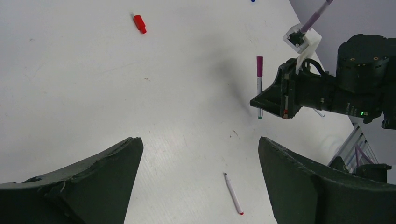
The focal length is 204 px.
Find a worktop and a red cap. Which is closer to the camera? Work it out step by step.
Worktop: pixel (93, 93), depth ≈ 31.9 cm
Red cap: pixel (139, 23), depth ≈ 37.7 cm
Comparison: 31.9 < 37.7
Closer: worktop
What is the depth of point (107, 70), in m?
0.338
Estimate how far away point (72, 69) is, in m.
0.313
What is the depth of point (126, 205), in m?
0.121
